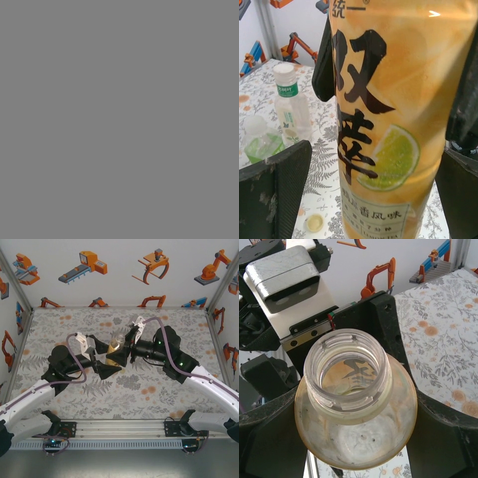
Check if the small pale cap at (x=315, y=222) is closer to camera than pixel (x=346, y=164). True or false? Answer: False.
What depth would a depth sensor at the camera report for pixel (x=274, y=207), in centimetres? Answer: 9.5
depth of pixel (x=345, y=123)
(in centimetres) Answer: 8.8
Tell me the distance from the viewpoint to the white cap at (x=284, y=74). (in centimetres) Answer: 37.3
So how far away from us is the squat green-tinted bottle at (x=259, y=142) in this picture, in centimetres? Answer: 35.4
